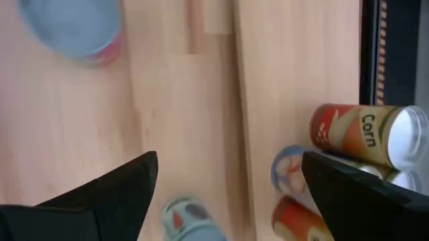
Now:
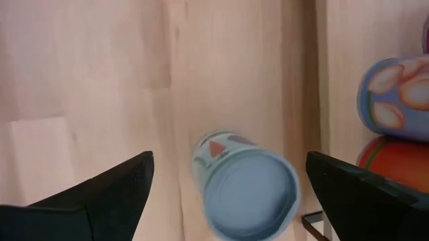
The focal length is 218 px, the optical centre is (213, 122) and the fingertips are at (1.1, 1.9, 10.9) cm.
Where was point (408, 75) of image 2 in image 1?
[293, 169]
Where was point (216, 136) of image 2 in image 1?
[178, 205]
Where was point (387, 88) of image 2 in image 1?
[284, 173]
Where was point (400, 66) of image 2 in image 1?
[290, 160]
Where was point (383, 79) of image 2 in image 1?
[282, 166]
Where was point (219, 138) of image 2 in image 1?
[180, 208]
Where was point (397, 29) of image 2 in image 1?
[294, 124]
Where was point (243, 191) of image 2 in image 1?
out of view
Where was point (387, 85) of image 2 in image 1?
[284, 171]
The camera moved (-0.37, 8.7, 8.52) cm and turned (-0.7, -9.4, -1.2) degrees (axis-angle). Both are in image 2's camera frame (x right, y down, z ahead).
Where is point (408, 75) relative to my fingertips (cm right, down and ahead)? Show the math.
Same point in image 1: (293, 169)
Lens distortion: small
Without the rotation = (293, 169) rotated by (0.7, 9.4, 1.2) degrees = (335, 172)
Parallax in y = 172 - 75 = 97 px
Pixels from centre = 172 - 122 = 50 px
Depth = (focal length * move down - pixels from centre * move ahead) / parallax = (218 * 8.7 - 50 * 8.52) / 97 = (1896.6 - 426) / 97 = 1470.6 / 97 = 15.2 cm
Right of the camera ≈ 13.8 cm
Down from the camera ≈ -3.3 cm
Offset = (right, down, depth) - fingertips = (13.8, -3.3, 15.2) - (1.1, 1.9, 10.9) = (12.7, -5.2, 4.3) cm
Between the fingers? no
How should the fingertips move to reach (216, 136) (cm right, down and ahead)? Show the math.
Same point in image 1: (178, 205)
Lens distortion: small
Without the rotation = (178, 205) rotated by (0.7, 9.4, 1.2) degrees = (212, 201)
Parallax in y = 201 - 136 = 65 px
Pixels from centre = 201 - 122 = 79 px
Depth = (focal length * move down - pixels from centre * move ahead) / parallax = (218 * 8.7 - 79 * 8.52) / 65 = (1896.6 - 673.08) / 65 = 1223.52 / 65 = 18.8 cm
Right of the camera = (x - centre x) * depth / focal length = (216 - 213) * 18.8 / 218 = 0.3 cm
Down from the camera = (y - centre y) * depth / focal length = (136 - 122) * 18.8 / 218 = 1.2 cm
Offset = (right, down, depth) - fingertips = (0.3, 1.2, 18.8) - (1.1, 1.9, 10.9) = (-0.8, -0.7, 7.9) cm
Between the fingers? no
